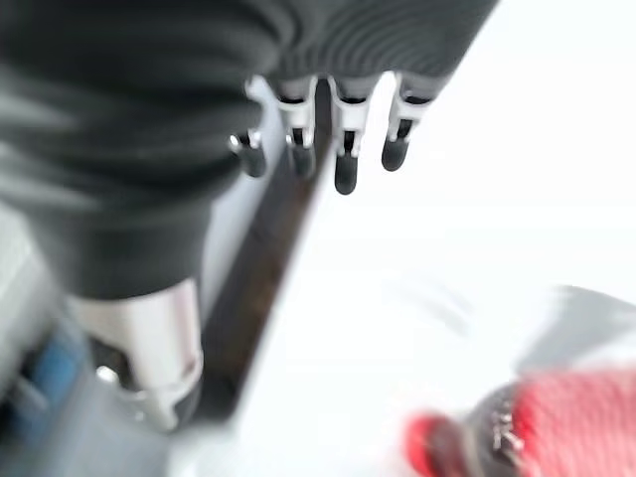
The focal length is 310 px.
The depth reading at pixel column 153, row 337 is 0.090 metres.
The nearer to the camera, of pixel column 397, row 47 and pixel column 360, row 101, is pixel column 397, row 47.
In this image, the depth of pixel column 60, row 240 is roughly 0.064 metres.
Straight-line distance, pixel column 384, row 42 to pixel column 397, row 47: 0.005 metres.
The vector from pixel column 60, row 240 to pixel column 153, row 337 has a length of 0.038 metres.
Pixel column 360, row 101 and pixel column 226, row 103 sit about 0.082 metres from each other.
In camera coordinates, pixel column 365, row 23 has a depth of 0.062 metres.
